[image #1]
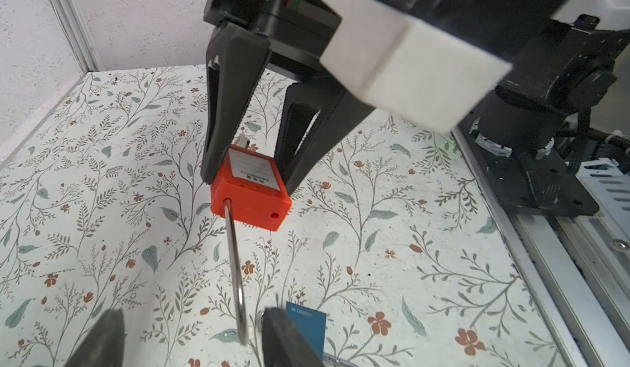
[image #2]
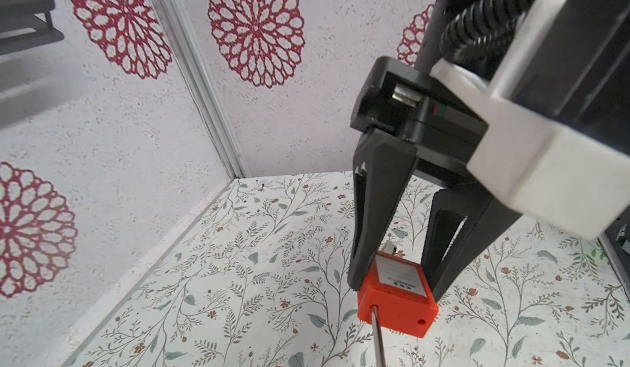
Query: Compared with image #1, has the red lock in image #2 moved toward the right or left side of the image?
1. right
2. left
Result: 1
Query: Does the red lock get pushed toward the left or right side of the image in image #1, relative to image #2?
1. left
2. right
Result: 1
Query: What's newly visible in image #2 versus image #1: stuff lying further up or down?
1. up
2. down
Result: 1
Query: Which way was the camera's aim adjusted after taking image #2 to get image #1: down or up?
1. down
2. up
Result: 1
